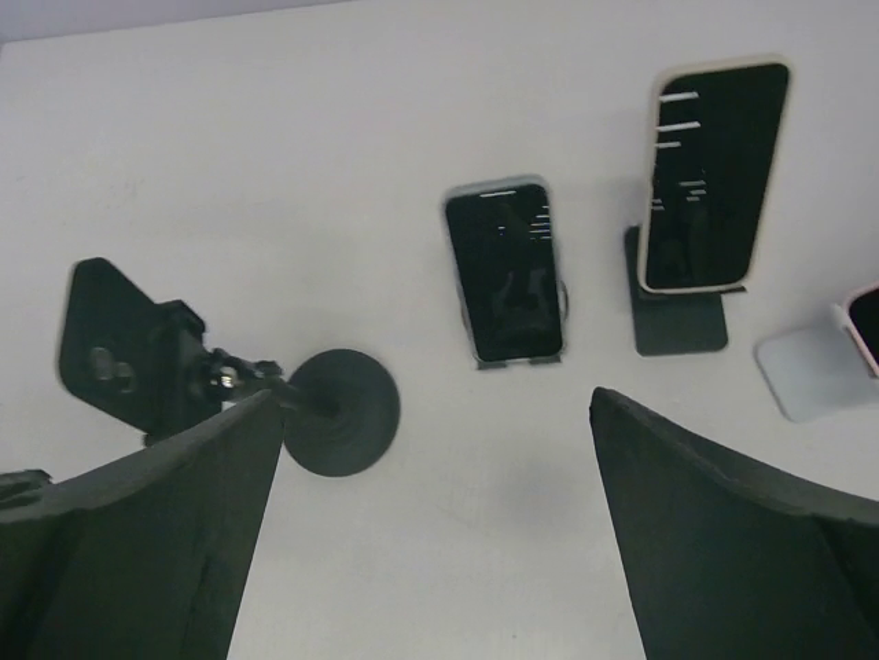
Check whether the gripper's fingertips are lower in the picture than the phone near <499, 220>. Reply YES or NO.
YES.

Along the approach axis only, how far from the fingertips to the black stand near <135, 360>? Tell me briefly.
Approx. 88 mm.

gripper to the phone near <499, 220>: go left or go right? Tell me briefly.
Right.

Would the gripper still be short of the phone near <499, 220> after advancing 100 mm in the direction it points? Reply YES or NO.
YES.

